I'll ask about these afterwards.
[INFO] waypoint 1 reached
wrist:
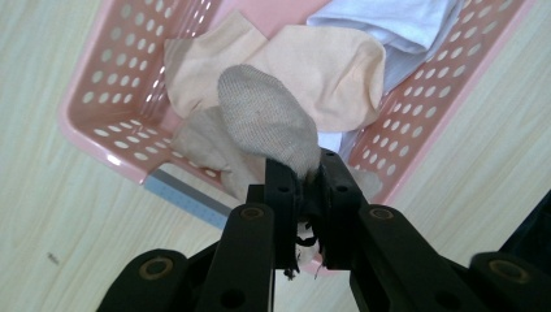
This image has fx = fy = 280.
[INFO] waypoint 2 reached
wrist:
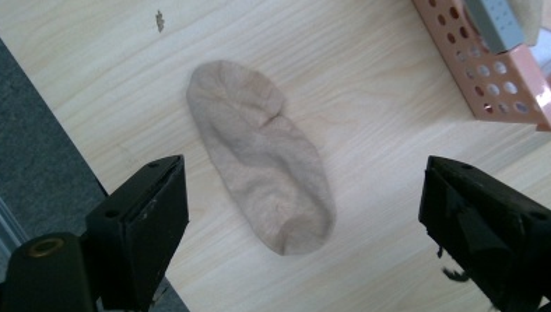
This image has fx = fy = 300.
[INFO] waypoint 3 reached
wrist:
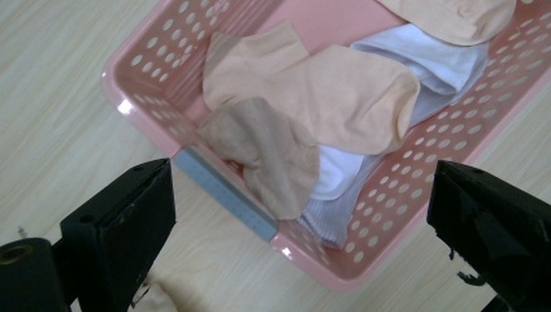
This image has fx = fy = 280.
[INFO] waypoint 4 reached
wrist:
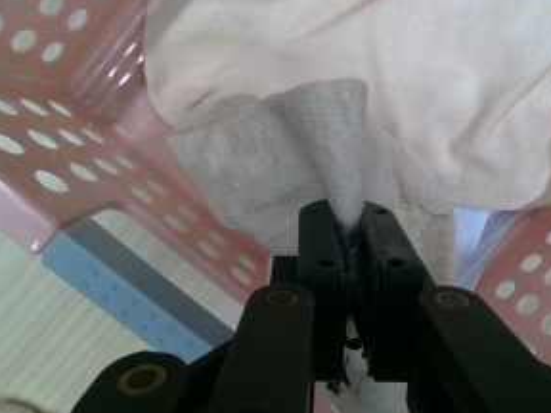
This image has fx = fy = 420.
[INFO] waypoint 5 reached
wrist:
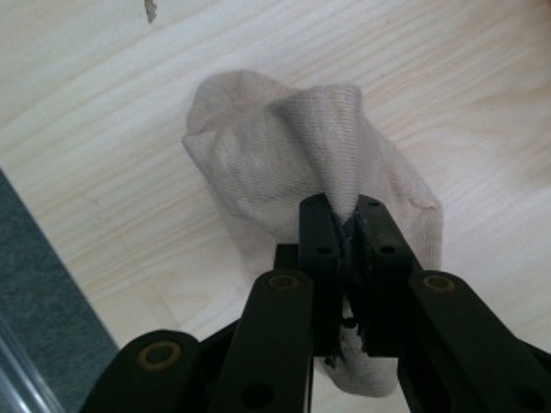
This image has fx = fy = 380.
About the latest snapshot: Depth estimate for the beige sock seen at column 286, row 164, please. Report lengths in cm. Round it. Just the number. 12
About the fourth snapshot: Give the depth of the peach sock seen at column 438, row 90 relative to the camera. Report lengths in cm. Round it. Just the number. 15
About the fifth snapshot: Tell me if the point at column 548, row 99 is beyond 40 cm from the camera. No.
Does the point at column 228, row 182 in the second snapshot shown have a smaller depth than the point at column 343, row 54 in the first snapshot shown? No.
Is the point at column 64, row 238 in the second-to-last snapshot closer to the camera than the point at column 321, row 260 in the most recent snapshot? No.
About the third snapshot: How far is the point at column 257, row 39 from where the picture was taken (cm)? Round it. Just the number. 24
